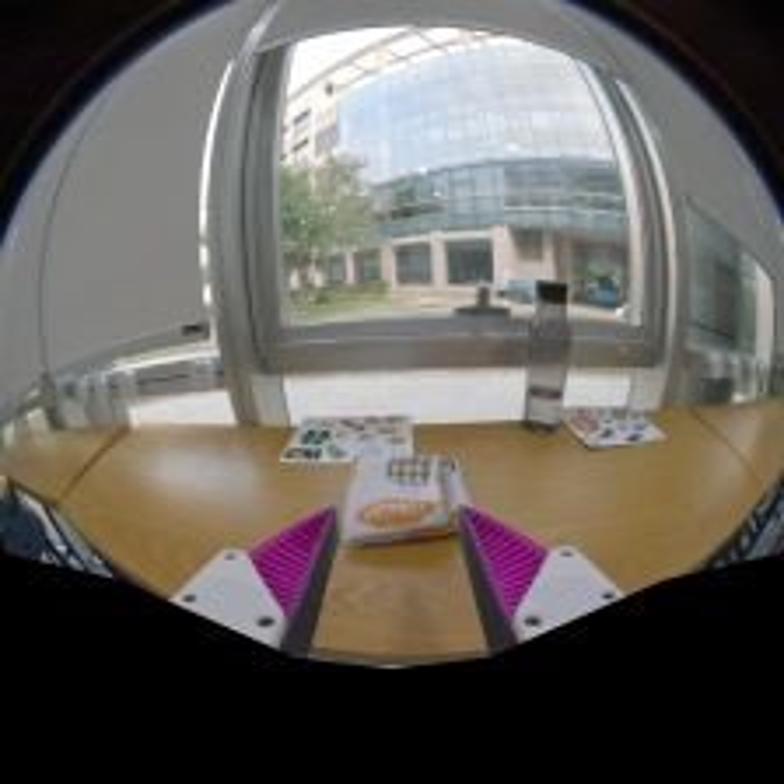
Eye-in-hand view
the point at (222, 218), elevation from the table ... 0.42 m
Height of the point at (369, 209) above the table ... 0.40 m
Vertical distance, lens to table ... 0.27 m
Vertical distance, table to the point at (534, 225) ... 0.36 m
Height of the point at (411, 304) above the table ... 0.20 m
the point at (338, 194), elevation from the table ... 0.44 m
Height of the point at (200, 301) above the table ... 0.26 m
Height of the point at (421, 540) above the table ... 0.00 m
